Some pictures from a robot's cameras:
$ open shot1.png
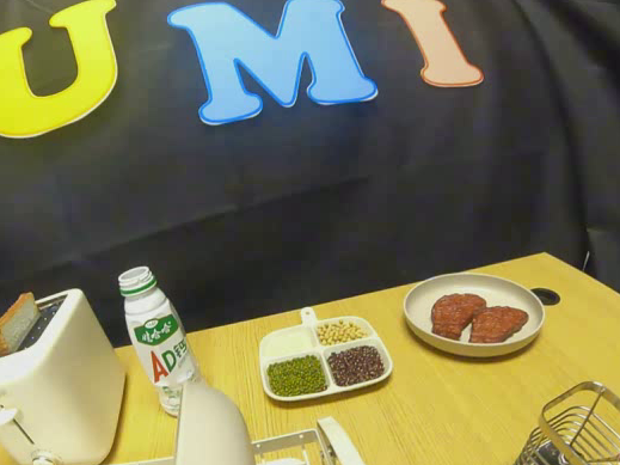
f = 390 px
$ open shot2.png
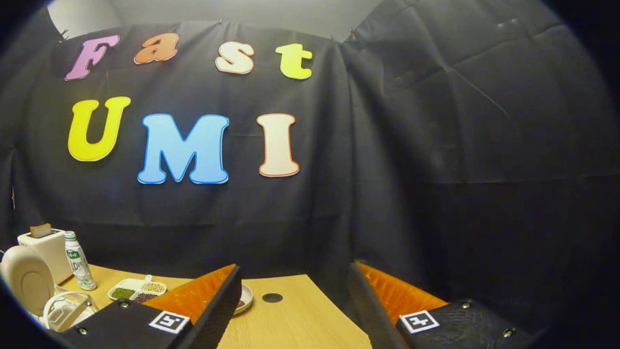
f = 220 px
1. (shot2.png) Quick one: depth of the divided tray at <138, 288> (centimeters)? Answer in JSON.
{"answer_cm": 38.8}
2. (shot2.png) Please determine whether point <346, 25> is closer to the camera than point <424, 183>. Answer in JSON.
{"answer": false}
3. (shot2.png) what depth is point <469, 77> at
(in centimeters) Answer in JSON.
{"answer_cm": 46.4}
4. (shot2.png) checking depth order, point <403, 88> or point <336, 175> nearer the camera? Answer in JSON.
{"answer": "point <403, 88>"}
